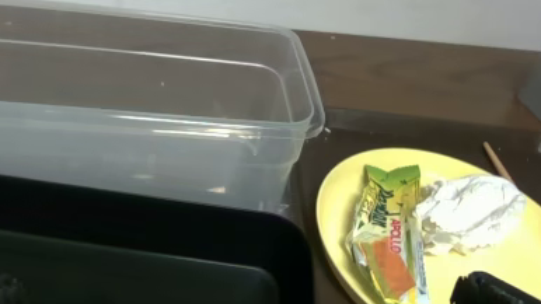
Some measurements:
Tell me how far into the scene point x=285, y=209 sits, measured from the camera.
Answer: 33.2 cm
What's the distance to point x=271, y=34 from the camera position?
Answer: 33.7 cm
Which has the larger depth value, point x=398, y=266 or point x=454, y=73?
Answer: point x=454, y=73
